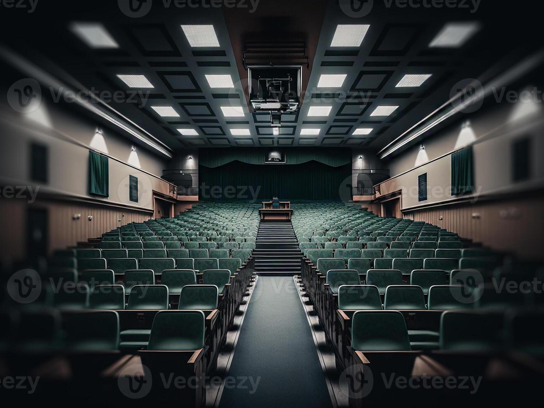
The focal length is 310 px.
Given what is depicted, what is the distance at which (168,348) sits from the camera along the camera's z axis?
220 centimetres

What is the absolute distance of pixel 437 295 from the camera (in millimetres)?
2795

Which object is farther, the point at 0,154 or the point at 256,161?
the point at 256,161

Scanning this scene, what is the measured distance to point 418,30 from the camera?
5202mm

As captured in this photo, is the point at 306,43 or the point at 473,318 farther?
the point at 306,43

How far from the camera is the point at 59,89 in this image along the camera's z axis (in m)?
6.73

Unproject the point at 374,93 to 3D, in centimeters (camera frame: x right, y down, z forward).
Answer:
(264, -284, 788)

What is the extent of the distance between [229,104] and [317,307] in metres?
6.73

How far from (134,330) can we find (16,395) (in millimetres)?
893

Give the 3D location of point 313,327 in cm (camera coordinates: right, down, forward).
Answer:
(47, 141, 350)

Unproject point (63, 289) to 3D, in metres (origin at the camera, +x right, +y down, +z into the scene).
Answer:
(-2.02, 0.83, 3.01)

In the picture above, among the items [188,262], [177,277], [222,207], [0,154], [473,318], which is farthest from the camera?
[222,207]

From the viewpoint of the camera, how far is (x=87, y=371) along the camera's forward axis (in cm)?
174

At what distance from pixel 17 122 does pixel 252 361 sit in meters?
4.08

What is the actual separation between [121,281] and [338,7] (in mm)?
5062

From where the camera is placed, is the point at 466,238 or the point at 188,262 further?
the point at 466,238

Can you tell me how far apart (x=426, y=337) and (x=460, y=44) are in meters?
5.40

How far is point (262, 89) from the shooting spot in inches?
251

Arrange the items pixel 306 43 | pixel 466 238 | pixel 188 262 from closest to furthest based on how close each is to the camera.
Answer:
pixel 188 262, pixel 306 43, pixel 466 238

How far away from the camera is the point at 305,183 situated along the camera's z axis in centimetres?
1631

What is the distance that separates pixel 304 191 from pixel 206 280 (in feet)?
42.4

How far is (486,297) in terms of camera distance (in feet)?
9.39

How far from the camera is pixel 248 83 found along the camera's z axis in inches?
274
